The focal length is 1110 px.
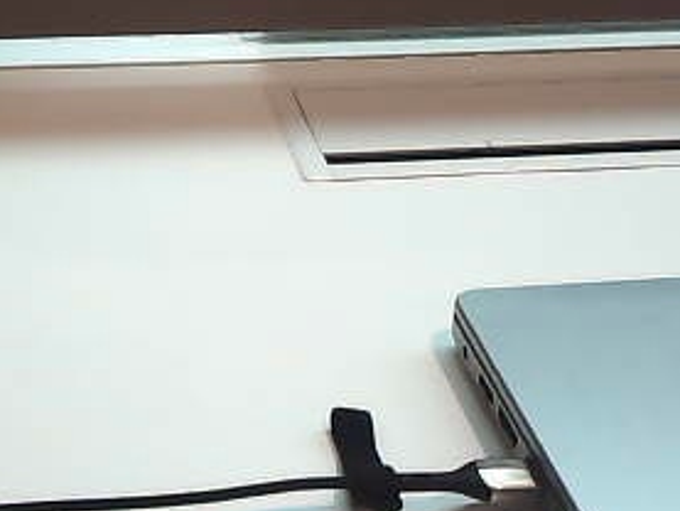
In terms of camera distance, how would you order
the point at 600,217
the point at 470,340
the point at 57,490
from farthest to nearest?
1. the point at 600,217
2. the point at 470,340
3. the point at 57,490

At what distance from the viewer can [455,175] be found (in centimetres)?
54.0

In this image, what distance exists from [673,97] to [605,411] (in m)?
0.33

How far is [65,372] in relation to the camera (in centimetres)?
38.7

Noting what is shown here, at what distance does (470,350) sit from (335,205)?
0.440 feet

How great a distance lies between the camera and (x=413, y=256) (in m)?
0.47

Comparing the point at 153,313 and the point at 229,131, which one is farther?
the point at 229,131

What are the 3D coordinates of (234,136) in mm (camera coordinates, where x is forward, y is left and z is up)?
(563, 53, 61)

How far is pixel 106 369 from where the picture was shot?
390 mm

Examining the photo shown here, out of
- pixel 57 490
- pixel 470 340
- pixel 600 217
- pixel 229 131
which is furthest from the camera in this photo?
pixel 229 131

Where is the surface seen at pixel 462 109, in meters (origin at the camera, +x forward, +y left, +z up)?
(0.612, -0.066, 0.080)

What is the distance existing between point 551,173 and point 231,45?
21.7 centimetres

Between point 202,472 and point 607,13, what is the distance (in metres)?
0.44

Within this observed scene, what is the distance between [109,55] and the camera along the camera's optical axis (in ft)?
2.10

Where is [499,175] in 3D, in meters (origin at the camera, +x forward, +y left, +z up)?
(0.543, -0.076, 0.039)

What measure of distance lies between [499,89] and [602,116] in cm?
5.8

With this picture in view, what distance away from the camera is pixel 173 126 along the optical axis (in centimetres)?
57.1

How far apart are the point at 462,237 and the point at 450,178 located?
0.06m

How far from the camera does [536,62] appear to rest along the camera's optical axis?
0.68 meters

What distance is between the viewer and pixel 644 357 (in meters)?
0.39

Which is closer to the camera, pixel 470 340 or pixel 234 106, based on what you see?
pixel 470 340

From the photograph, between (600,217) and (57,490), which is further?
(600,217)

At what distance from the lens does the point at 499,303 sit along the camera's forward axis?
1.337 ft
